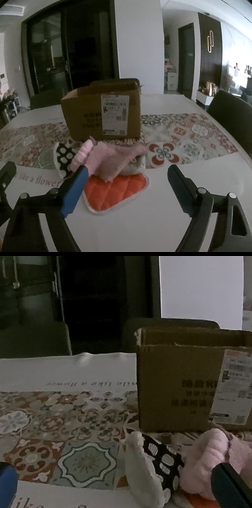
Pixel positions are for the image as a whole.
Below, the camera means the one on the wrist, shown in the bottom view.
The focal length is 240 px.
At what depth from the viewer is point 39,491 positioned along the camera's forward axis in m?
0.28

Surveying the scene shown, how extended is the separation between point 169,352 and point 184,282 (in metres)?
1.32

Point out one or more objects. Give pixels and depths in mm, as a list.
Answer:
- patterned runner (25, 432): 409 mm

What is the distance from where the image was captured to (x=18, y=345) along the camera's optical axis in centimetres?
87.7

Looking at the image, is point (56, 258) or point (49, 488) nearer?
point (49, 488)

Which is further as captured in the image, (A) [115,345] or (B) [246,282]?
(B) [246,282]

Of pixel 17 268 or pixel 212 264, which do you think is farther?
pixel 17 268

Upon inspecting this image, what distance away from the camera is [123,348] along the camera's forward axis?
857 millimetres

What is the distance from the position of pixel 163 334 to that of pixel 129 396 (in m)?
0.16

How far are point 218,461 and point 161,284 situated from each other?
1441 mm

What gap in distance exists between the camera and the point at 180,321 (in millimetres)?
839

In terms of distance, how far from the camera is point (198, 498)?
254 millimetres

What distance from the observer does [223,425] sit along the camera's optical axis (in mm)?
378

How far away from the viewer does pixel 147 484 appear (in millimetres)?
248

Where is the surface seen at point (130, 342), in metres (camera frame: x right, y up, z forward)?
(0.016, 0.145, 0.845)

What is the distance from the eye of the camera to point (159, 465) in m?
0.26

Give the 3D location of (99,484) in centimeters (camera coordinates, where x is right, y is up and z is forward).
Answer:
(-3.4, -13.8, 29.5)

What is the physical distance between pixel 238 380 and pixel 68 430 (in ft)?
0.99
